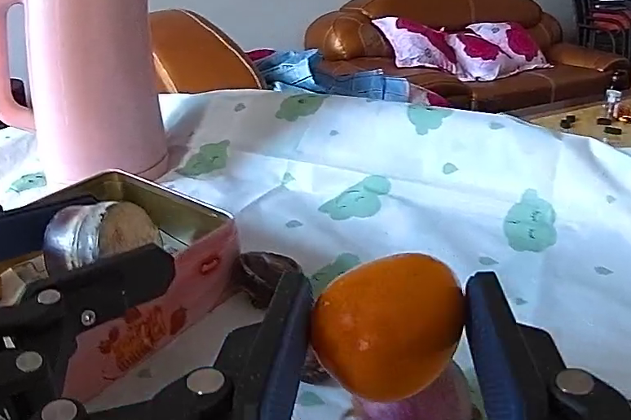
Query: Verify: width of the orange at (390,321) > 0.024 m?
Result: yes
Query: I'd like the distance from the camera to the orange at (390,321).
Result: 0.108 m or so.
